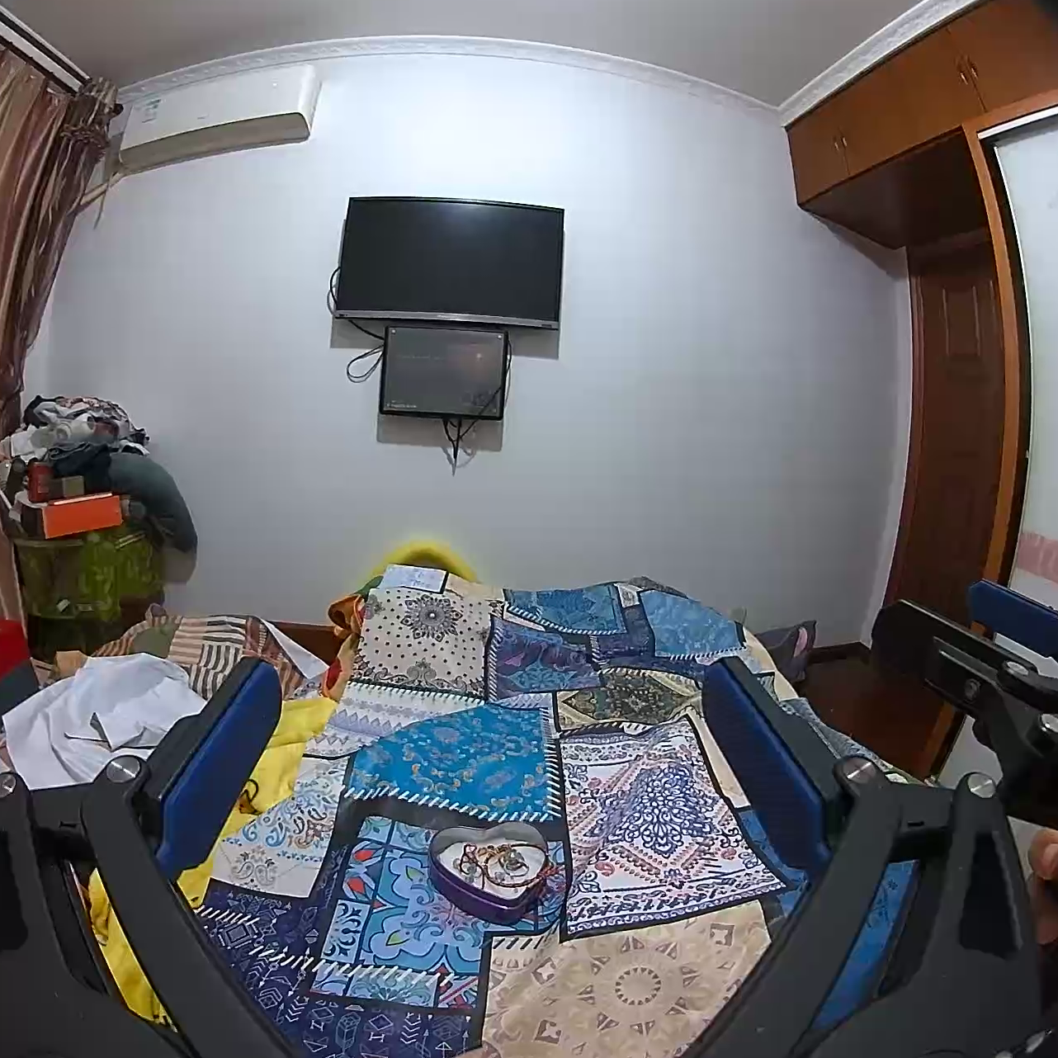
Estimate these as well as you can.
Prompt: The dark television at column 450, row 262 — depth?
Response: ~148.8 centimeters

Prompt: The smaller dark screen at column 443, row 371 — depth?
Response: ~154.6 centimeters

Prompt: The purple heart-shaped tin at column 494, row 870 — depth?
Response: ~34.1 centimeters

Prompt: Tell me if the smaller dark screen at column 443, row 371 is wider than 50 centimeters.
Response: no

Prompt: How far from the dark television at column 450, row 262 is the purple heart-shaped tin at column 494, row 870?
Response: ~160.2 centimeters

